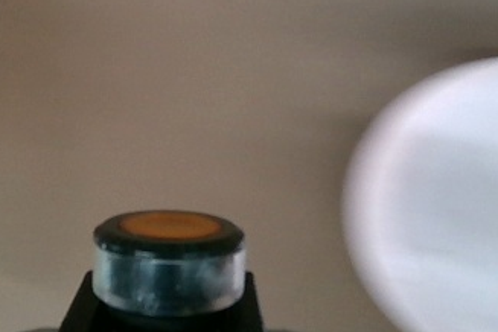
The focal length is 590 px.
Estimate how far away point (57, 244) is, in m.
0.499
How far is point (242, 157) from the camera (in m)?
0.394
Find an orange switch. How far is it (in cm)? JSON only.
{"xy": [168, 264], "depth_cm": 12.9}
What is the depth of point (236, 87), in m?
0.385
